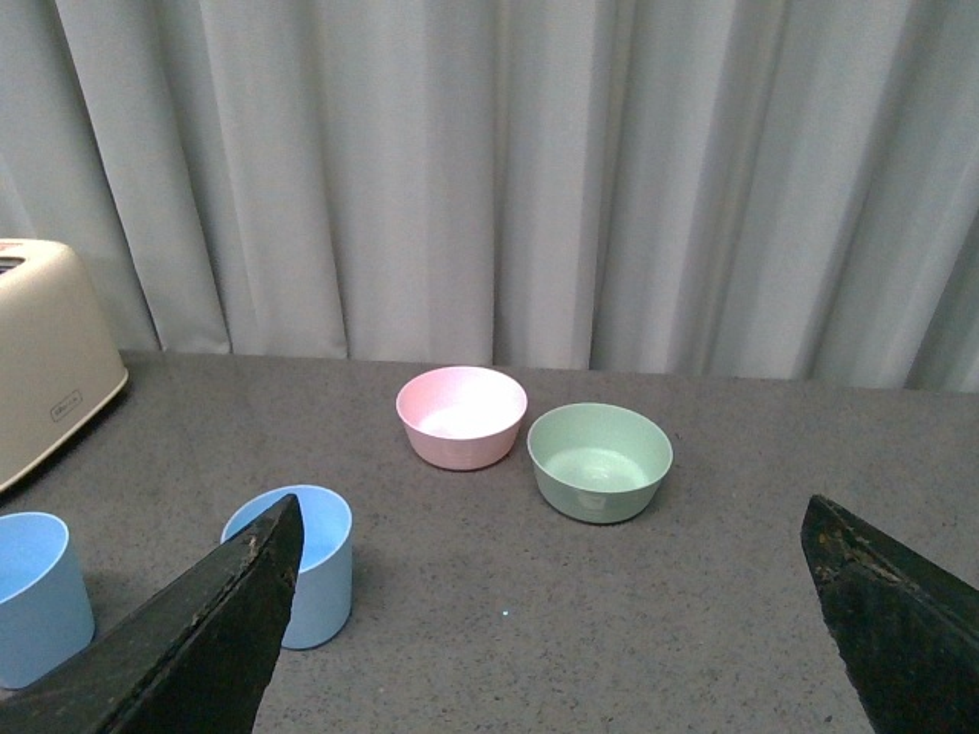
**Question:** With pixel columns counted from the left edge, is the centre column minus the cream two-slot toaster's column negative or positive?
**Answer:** Positive

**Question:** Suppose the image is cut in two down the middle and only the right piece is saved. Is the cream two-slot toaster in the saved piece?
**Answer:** No

